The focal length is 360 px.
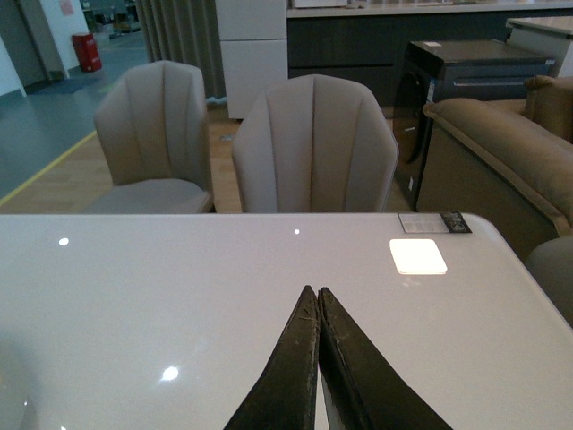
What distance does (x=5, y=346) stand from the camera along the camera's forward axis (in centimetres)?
51.1

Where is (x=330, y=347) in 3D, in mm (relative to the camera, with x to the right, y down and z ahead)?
(10, 28, 78)

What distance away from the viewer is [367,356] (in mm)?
73

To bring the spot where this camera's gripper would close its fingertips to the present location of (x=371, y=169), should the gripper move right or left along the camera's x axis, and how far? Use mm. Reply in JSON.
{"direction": "right", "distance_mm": 223}

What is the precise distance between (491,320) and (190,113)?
44.08 inches

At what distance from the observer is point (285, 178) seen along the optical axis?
3.405 ft

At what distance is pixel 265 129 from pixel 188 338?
0.636 metres

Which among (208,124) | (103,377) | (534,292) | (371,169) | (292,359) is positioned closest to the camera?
(292,359)

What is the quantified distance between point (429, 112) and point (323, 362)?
1904mm

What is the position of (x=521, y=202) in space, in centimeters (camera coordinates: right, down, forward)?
(75.8, -5.6, 114.1)

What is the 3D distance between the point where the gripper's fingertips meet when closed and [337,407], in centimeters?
3.1

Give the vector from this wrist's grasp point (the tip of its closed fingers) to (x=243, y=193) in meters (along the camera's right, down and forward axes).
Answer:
(-0.128, -0.096, 0.906)

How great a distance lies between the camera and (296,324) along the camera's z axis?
8.2cm

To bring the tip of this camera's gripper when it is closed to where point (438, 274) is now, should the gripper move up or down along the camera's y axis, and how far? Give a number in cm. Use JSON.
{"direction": "down", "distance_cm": 7.7}

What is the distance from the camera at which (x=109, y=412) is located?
1.416 ft

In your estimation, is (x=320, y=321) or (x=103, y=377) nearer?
(x=320, y=321)

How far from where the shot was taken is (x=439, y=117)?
1665mm

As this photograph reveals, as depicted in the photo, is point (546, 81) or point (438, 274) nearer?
point (438, 274)

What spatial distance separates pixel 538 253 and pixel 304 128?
0.633 m

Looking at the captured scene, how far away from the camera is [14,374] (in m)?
0.471

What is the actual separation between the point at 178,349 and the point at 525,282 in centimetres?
58.6

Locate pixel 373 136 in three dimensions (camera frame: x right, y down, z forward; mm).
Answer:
(233, -222, 955)

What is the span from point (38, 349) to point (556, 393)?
2.304ft

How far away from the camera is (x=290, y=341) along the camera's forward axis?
7.6cm

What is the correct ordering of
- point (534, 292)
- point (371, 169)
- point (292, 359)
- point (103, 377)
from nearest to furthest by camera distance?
1. point (292, 359)
2. point (103, 377)
3. point (534, 292)
4. point (371, 169)

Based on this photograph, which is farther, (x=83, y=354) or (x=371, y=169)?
(x=371, y=169)

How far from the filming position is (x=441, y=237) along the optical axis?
726 mm
